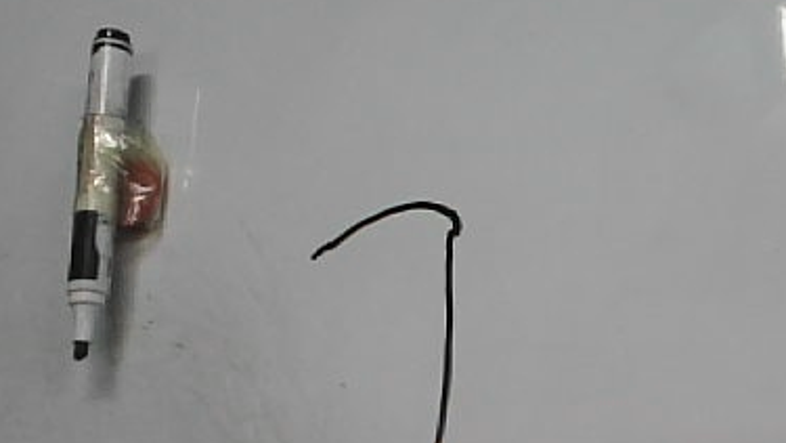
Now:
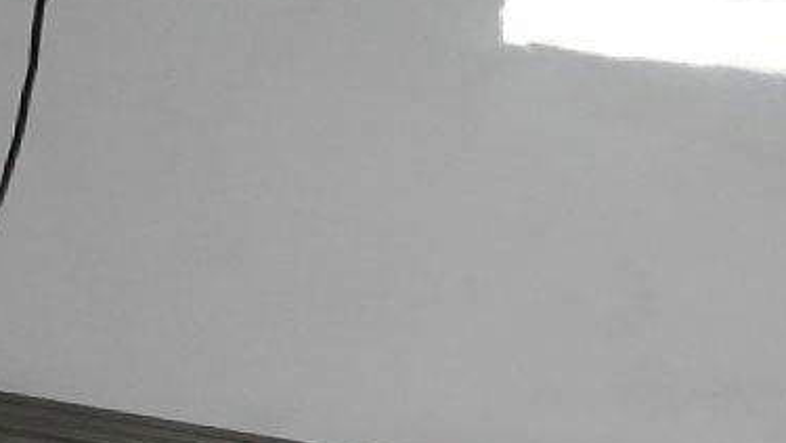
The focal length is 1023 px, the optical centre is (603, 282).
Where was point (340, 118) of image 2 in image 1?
[707, 337]
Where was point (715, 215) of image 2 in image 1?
out of view
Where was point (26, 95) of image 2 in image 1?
[448, 346]
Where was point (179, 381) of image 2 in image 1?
out of view
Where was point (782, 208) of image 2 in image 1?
out of view
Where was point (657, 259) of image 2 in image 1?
out of view
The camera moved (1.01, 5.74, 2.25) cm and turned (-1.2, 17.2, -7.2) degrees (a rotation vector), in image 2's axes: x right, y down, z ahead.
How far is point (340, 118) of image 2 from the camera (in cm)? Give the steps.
Match in image 1: (707, 337)
Lens distortion: small
Corrected for the turn = (707, 337) rotated by (1.2, -17.2, 7.2) degrees = (391, 309)
Parallax in y = 309 - 118 = 191 px
Pixels from centre = 309 - 282 = 27 px
Depth = (focal length * move down - pixels from centre * move ahead) / parallax = (1023 * 5.74 - 27 * 2.25) / 191 = (5872.02 - 60.75) / 191 = 5811.27 / 191 = 30.4 cm
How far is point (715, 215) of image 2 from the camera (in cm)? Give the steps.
Match in image 1: out of view, so can't triangulate
Depth ~ 29.5 cm
